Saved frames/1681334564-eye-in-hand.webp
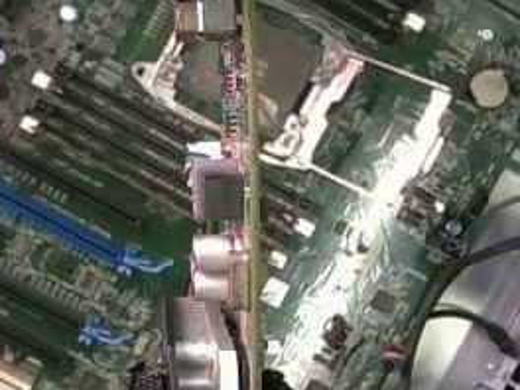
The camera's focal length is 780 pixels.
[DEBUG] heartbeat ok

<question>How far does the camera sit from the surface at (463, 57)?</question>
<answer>408 mm</answer>
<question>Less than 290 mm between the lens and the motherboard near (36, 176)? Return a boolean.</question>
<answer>false</answer>
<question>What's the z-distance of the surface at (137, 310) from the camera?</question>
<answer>395 mm</answer>
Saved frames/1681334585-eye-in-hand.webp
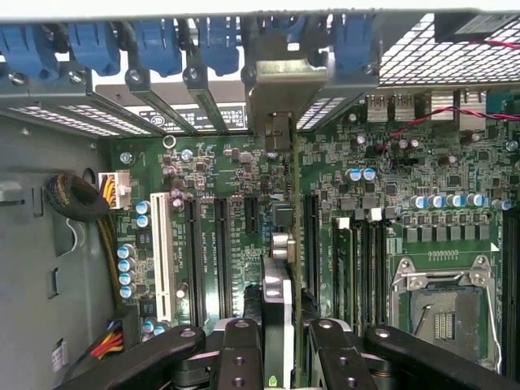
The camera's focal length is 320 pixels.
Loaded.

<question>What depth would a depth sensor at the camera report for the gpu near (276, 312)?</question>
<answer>127 mm</answer>
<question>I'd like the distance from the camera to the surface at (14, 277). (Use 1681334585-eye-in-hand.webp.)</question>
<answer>137 mm</answer>
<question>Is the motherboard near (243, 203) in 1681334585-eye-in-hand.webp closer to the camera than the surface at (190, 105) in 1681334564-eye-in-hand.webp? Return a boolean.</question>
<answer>true</answer>
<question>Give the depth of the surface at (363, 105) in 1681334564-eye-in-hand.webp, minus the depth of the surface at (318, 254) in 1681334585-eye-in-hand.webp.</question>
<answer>180 mm</answer>
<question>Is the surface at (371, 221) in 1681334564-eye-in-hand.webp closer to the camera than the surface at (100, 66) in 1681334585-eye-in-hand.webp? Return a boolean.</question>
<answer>false</answer>
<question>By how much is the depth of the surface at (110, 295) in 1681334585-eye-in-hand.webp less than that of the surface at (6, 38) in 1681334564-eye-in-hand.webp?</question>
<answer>152 mm</answer>
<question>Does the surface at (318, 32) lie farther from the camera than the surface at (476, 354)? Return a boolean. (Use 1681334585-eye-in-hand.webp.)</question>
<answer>false</answer>
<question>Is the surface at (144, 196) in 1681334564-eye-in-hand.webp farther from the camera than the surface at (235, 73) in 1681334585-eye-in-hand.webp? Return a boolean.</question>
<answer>true</answer>
